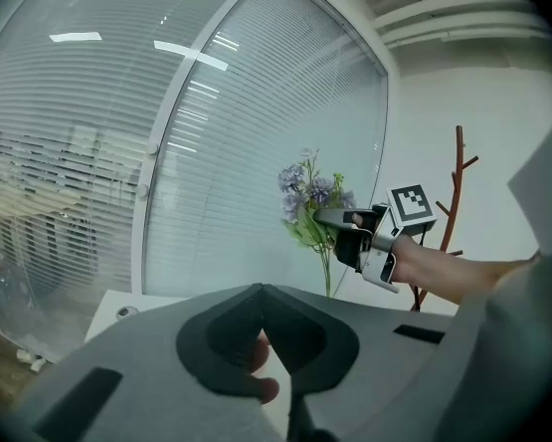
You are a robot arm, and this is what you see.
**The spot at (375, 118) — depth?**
752 millimeters

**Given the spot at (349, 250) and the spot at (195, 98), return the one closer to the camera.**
The spot at (349, 250)

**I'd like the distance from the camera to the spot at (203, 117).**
329 millimeters

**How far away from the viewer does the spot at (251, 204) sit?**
482 millimeters

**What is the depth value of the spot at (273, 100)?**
412 millimeters

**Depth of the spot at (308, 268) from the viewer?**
739 millimeters

